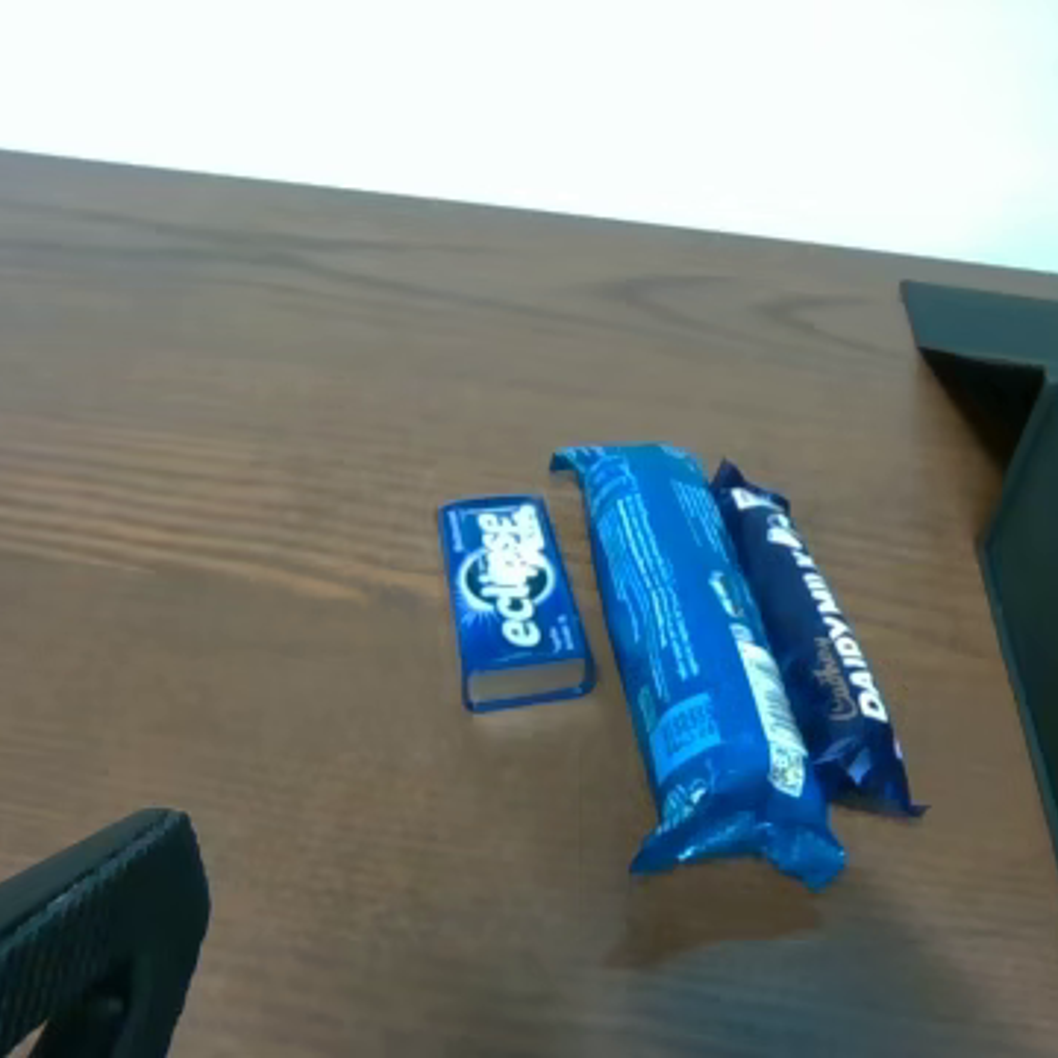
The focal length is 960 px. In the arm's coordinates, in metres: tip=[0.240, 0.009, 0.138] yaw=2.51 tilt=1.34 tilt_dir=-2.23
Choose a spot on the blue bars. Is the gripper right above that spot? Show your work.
Blue bars: at (700, 662)
Where the gripper would land: below the picture
Gap right in the picture ≈ 0.030 m
Gap up in the picture ≈ 0.128 m
Picture right, in the arm's axes = (cos(yaw), sin(yaw)) = (cos(2.51), sin(2.51)) = (-0.807, 0.590)
Picture up, in the arm's axes = (-sin(yaw), cos(yaw)) = (-0.590, -0.807)
Move = gap right × picture right + gap up × picture up = 0.030 × (-0.807, 0.590) + 0.128 × (-0.590, -0.807) = (-0.100, -0.086) m
Target = tip + move = (0.240, 0.009) + (-0.100, -0.086) = (0.140, -0.077) m
Distance to move = √((-0.100)² + (-0.086)²) = 0.132 m
Lined up (within 0.02 m)? 0.132 ≥ 0.02, so no
